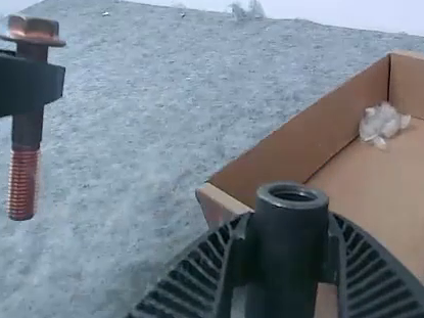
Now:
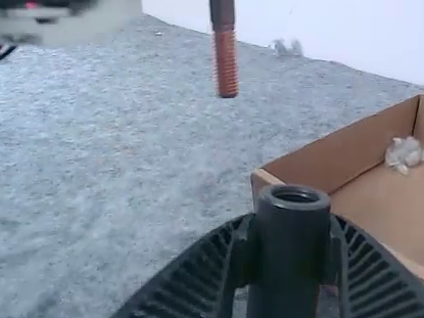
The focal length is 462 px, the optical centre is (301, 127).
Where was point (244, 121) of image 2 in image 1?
[202, 107]
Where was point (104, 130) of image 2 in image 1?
[47, 142]
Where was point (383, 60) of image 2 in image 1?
[351, 11]
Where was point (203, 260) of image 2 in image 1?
on the gripper
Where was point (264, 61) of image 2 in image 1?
[222, 30]
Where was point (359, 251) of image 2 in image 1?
on the gripper
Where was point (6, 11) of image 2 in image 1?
out of view
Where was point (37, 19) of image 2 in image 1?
out of view
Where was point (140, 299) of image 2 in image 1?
on the gripper
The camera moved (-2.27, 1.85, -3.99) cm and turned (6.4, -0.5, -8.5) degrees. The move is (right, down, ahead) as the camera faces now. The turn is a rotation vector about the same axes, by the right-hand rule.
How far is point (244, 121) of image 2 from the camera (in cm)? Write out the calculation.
Match in image 1: (202, 107)
Lens distortion: small
Without the rotation = (202, 107) rotated by (-6.4, 0.5, 8.5) degrees = (206, 144)
Parallax in x = 206 - 244 = -38 px
Pixels from centre = 206 - 301 = -95 px
Depth = (focal length * move right - pixels from centre * move ahead) / parallax = (462 * (-2.27) - (-95) * (-3.99)) / (-38) = (-1048.74 - 379.05) / (-38) = -1427.79 / (-38) = 37.6 cm
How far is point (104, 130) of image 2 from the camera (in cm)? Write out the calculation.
Match in image 1: (47, 142)
Lens distortion: small
Without the rotation = (47, 142) rotated by (-6.4, 0.5, 8.5) degrees = (48, 156)
Parallax in x = 48 - 104 = -56 px
Pixels from centre = 48 - 301 = -253 px
Depth = (focal length * move right - pixels from centre * move ahead) / parallax = (462 * (-2.27) - (-253) * (-3.99)) / (-56) = (-1048.74 - 1009.47) / (-56) = -2058.21 / (-56) = 36.8 cm
